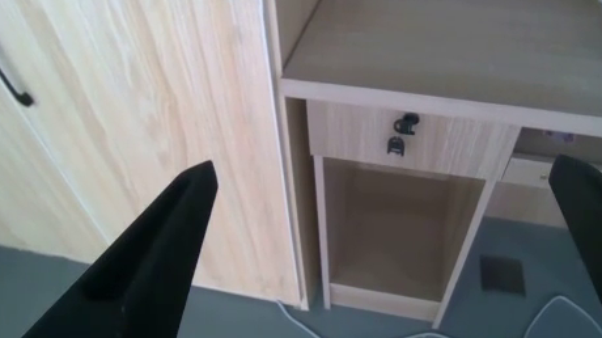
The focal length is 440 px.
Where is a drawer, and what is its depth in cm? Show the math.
Pixel: (456, 146)
Edges: (308, 127), (510, 153)
Size in the image = √((510 - 308)² + (153 - 127)²) = 204 px
Physical size ≈ 28.3 cm
Depth = focal length · physical size / size in the image = 440 · 28.3 / 204 = 61.0 cm
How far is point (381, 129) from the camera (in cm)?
59.8
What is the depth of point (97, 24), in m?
0.548
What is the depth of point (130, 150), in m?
0.711
